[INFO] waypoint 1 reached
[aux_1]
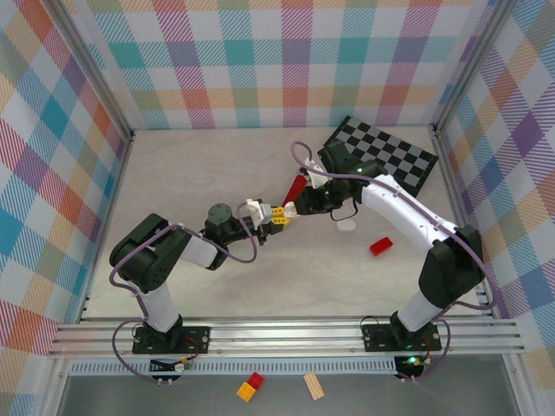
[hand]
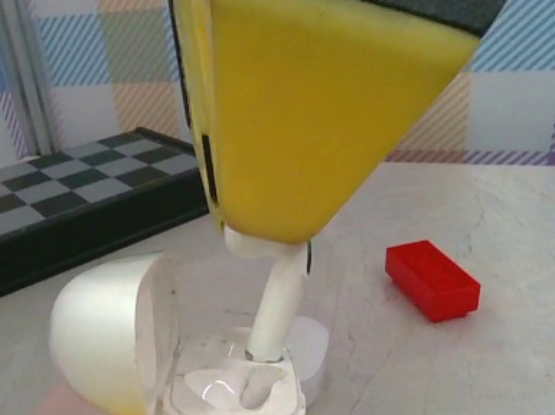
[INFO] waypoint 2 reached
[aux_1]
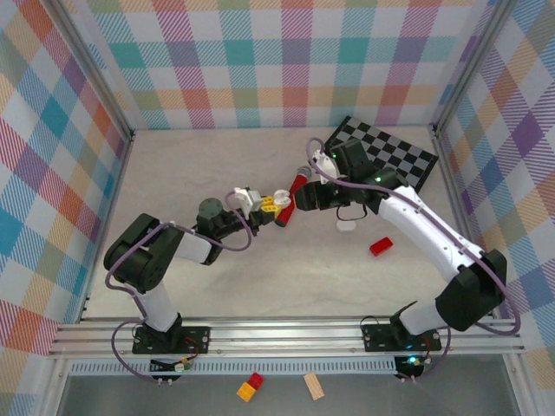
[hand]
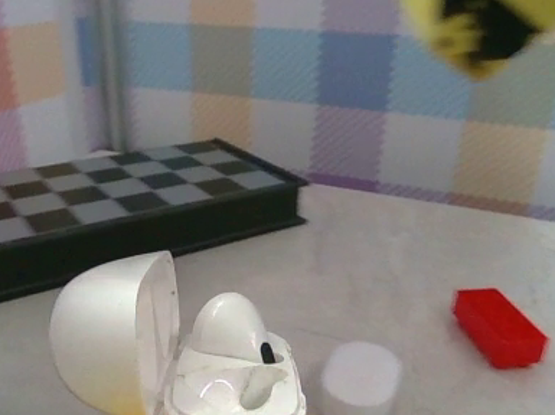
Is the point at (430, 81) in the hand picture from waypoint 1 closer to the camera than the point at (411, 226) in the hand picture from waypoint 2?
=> Yep.
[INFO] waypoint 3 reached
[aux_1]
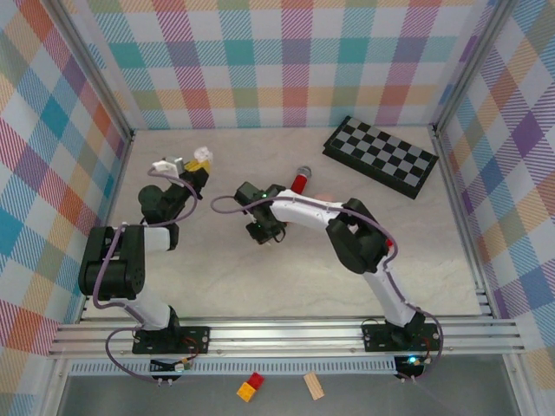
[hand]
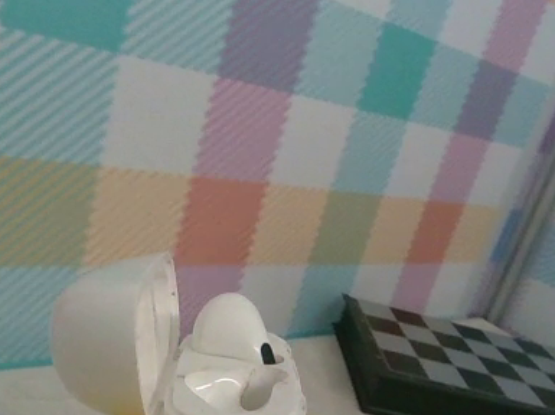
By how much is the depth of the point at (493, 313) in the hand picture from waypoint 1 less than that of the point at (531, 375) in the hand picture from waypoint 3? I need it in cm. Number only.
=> 25.2
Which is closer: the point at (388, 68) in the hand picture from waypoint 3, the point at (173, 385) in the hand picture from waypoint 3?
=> point at (173, 385) in the hand picture from waypoint 3
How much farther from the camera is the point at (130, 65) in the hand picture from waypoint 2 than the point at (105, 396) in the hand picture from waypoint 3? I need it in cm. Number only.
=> 72.2
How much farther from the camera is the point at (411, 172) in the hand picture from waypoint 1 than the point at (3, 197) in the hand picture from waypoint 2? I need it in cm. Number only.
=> 10.0
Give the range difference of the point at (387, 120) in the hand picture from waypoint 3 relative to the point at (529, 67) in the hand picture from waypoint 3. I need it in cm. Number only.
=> -13.0
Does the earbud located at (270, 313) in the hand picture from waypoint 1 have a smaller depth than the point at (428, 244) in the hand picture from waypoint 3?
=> Yep.
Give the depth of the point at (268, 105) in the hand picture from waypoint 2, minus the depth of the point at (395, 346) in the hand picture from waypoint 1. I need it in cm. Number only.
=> 41.5
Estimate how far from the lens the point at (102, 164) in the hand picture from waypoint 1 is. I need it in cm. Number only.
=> 54.5
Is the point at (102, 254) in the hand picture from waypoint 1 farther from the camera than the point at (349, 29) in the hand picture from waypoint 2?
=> Nope.
